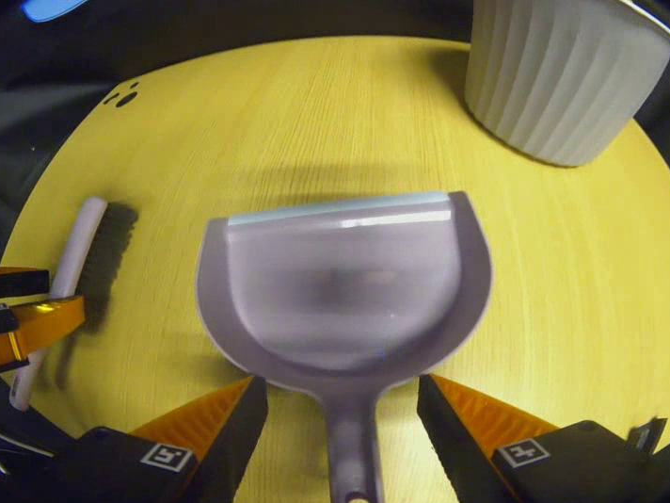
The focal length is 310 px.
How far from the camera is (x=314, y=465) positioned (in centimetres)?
15.8

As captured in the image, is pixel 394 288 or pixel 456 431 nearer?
pixel 456 431

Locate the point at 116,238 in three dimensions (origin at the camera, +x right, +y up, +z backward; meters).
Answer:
(-0.225, 0.016, -0.250)

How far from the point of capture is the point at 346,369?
7.16 inches

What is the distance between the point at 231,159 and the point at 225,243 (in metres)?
0.123

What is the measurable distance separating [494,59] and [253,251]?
28.4cm

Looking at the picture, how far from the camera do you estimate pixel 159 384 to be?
0.192m

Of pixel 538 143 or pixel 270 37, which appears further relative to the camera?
pixel 270 37

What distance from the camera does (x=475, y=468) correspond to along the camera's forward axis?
66mm

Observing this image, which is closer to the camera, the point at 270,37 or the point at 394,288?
the point at 394,288

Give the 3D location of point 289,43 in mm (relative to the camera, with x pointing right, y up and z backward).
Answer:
(-84, 423, -415)

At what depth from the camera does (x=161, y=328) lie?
0.706 ft

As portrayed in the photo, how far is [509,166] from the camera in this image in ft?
0.814

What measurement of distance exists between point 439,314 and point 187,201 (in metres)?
0.254

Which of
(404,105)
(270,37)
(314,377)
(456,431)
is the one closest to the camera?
(456,431)

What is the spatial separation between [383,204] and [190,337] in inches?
7.42

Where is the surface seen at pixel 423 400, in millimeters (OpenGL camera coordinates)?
(44, -85, -130)

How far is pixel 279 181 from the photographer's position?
0.265 meters

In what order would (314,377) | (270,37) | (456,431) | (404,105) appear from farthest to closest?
(270,37), (404,105), (314,377), (456,431)

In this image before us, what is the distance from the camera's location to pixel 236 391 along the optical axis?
0.409 feet

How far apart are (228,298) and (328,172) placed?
0.150 m

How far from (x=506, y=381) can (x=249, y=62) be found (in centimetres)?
57.4

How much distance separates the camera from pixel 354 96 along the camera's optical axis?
0.315m
